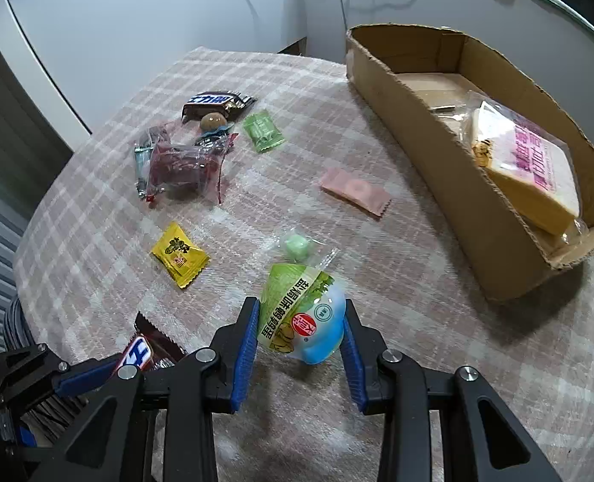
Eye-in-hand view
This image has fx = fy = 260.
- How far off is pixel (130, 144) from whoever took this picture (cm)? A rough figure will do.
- 24 centimeters
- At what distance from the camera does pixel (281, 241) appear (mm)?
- 165 millimeters
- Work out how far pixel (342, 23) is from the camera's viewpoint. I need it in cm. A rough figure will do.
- 51 centimeters
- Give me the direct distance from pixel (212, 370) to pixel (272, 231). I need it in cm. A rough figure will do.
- 11 centimeters
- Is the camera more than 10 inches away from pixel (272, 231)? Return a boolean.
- False
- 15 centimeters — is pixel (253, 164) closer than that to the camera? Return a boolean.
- False
